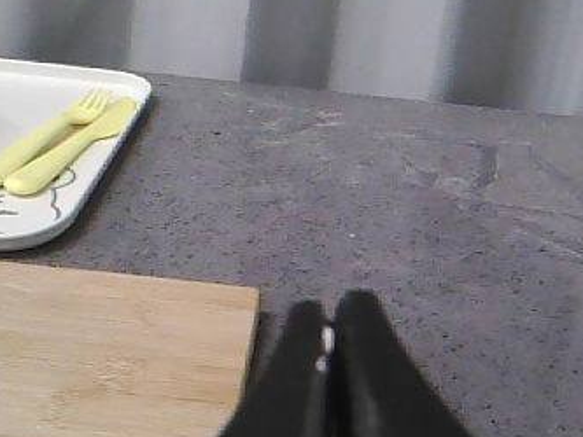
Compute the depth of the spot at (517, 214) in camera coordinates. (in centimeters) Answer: Depth: 56.2cm.
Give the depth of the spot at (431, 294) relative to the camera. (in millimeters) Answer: Depth: 472mm.
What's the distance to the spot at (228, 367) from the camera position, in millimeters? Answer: 378mm or so.
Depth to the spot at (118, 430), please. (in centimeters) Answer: Looks like 34.2cm.
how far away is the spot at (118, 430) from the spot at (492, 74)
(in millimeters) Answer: It's about 527mm.
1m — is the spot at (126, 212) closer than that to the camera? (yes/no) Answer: yes
